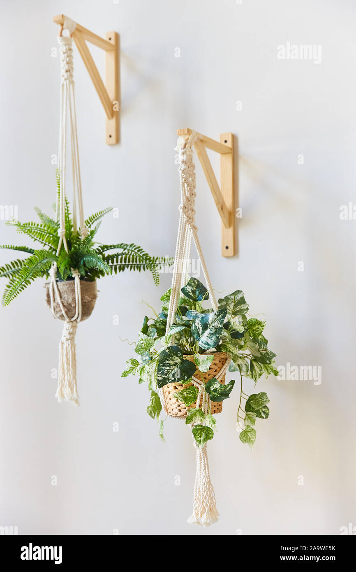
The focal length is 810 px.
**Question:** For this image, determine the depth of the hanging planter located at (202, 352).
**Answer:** Looks like 1.74 m.

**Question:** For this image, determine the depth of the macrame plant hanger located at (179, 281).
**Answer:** Looks like 1.77 m.

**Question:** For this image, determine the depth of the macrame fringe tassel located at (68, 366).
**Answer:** Looks like 1.92 m.

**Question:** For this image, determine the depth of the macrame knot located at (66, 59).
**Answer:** Looks like 1.84 m.

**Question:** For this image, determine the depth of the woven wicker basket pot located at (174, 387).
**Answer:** Looks like 1.72 m.

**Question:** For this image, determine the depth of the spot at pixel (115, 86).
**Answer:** Looks like 2.13 m.

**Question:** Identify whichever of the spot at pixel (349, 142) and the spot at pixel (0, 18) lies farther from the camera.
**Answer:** the spot at pixel (0, 18)

